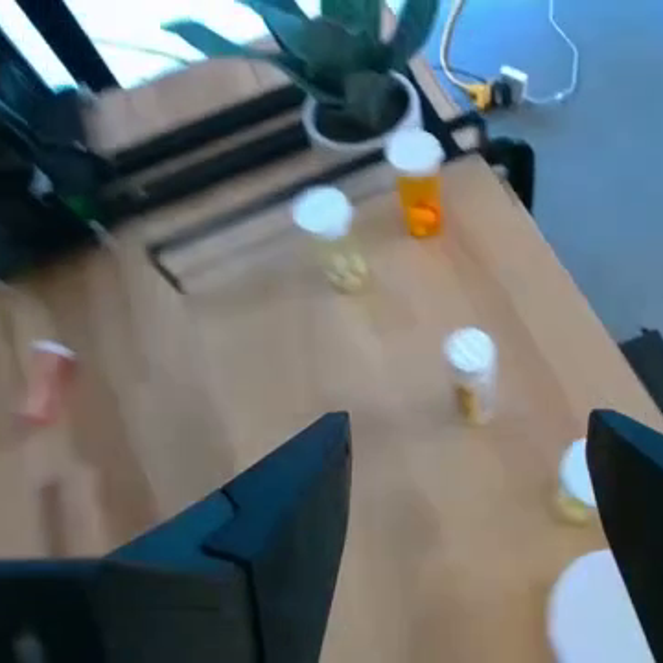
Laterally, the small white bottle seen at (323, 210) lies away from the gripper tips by 6cm to the left.
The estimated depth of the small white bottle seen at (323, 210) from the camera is 28cm.
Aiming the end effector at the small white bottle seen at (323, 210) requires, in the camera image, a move up.
